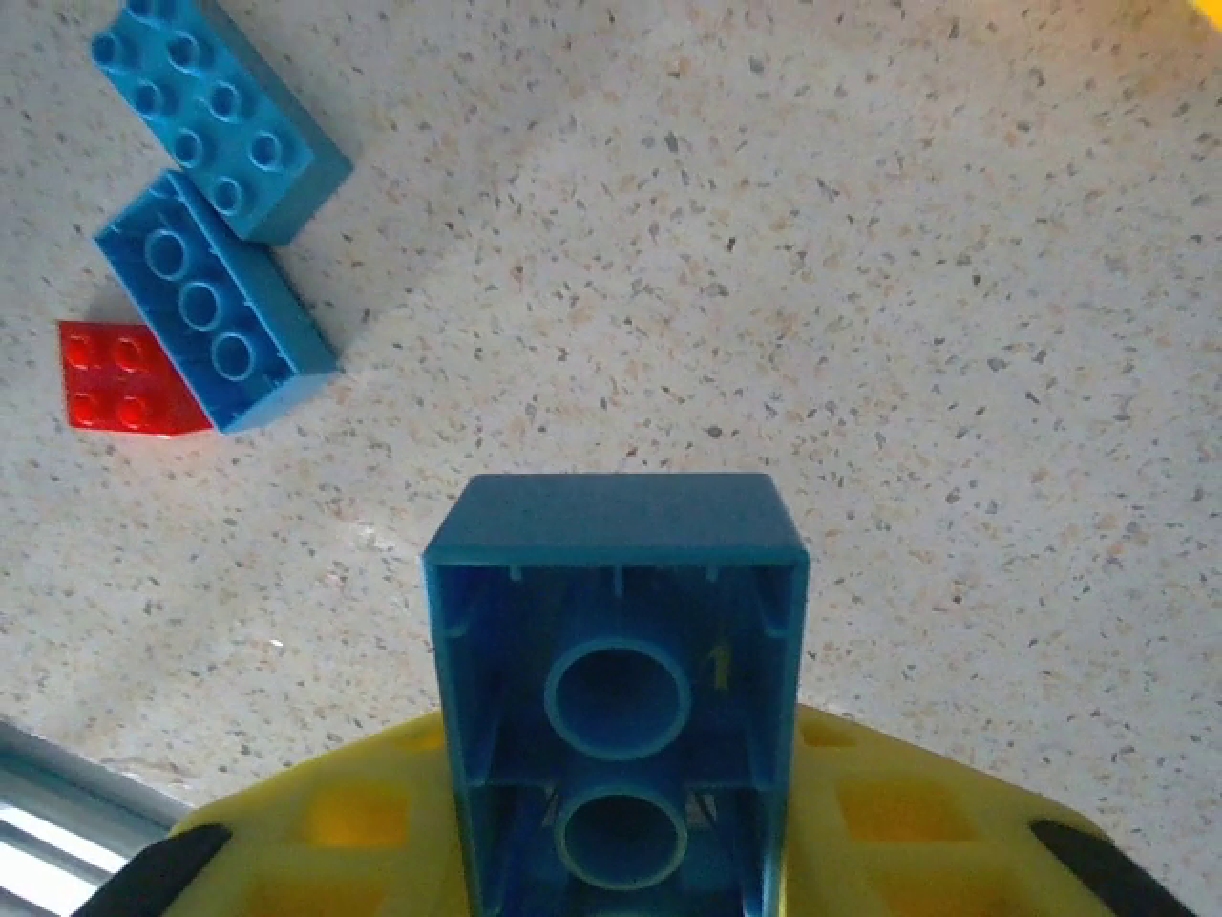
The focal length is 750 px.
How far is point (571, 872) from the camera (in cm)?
7.6
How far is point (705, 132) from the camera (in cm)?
18.6
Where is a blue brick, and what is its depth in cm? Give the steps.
Pixel: (176, 58)
Opposite edges: (170, 152), (270, 69)
Size in pixels = √((270 - 170)² + (152 - 69)²) = 130 px
True size ≈ 3.4 cm
Depth = focal length × true size / size in pixels = 750 × 3.4 / 130 = 19.6 cm
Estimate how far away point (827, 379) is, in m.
0.191
